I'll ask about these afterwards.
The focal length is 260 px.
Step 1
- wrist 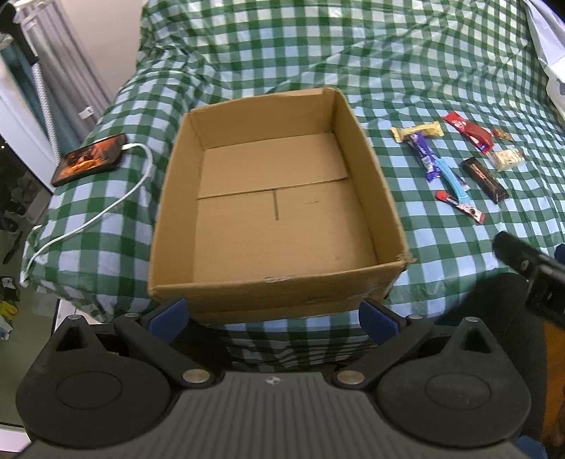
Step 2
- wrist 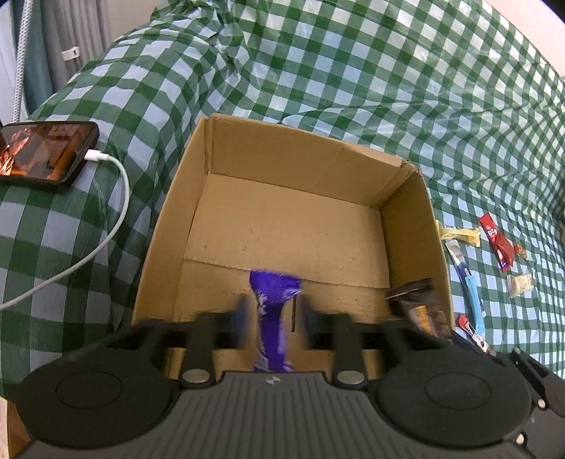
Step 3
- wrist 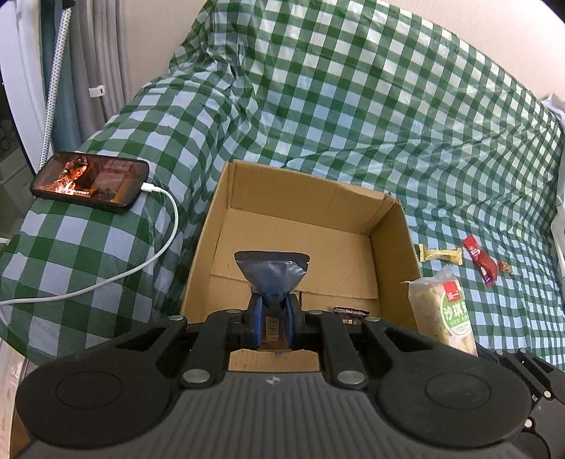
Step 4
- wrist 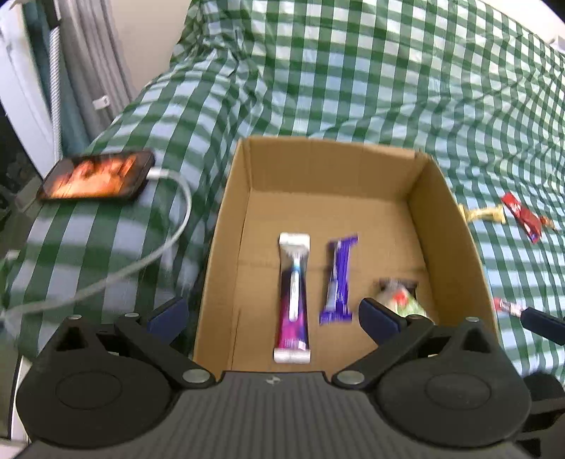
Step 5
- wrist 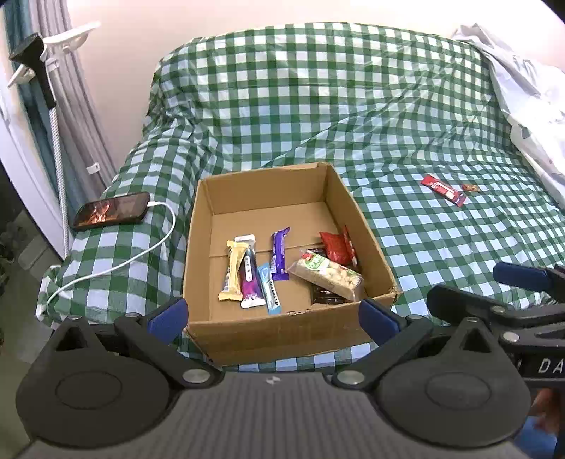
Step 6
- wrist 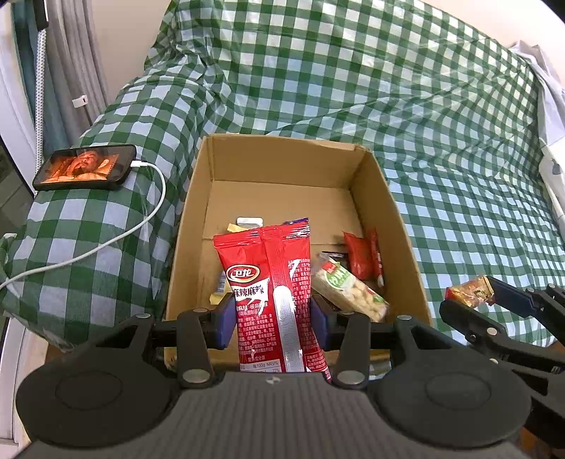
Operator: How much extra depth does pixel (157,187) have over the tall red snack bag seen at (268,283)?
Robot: 193 mm
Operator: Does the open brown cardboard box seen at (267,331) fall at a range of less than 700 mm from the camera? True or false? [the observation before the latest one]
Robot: true
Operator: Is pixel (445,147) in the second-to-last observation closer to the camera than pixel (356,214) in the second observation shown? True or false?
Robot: false
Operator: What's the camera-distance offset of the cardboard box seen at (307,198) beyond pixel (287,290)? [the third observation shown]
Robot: 276 mm
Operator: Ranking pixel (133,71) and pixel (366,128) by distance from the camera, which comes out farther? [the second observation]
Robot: pixel (366,128)
